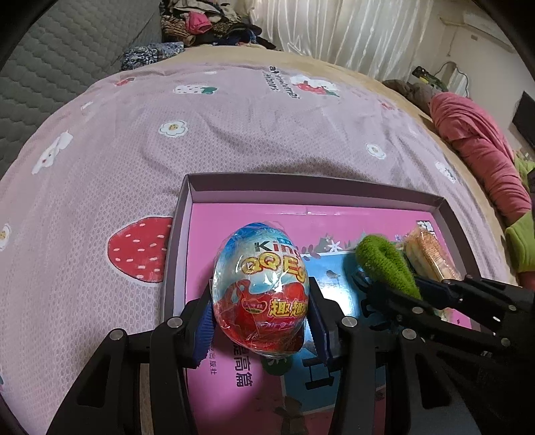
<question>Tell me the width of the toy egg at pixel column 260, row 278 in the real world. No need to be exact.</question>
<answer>About 0.05 meters across.</answer>
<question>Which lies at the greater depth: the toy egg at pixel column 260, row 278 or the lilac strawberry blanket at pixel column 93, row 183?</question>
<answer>I'd go with the lilac strawberry blanket.</answer>
